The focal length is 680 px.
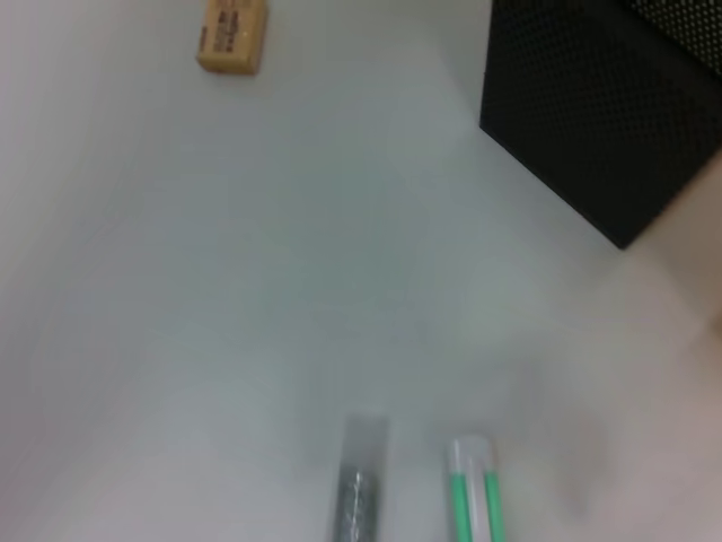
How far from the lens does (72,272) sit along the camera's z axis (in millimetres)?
267

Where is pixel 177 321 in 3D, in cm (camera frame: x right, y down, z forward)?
(-7.2, 1.8, 25.7)

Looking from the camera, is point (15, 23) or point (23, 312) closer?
point (23, 312)

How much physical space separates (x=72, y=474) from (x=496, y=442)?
0.497 ft

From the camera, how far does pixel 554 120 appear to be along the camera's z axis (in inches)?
8.18

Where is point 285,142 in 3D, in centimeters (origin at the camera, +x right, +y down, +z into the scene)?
(-3.3, -5.1, 27.0)

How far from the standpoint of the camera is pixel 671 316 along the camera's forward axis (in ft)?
0.786

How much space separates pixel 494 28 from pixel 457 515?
150 mm

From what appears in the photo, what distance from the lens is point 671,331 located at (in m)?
0.238

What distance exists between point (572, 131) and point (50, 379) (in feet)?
0.670

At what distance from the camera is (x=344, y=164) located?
0.871ft

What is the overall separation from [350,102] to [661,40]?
5.62 inches

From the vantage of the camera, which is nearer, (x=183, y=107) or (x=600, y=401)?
(x=600, y=401)

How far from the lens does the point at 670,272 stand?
243 mm

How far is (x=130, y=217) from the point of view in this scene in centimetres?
27.0

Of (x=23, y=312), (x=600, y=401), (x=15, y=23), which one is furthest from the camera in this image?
(x=15, y=23)

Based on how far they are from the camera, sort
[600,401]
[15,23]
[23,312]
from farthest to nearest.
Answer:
[15,23], [23,312], [600,401]

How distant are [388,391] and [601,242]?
9.4cm

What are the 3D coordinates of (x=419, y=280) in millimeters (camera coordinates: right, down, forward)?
(19, 3, 251)

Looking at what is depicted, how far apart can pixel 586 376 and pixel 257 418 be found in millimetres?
116

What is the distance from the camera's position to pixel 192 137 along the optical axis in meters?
0.275

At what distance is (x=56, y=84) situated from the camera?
28.7cm
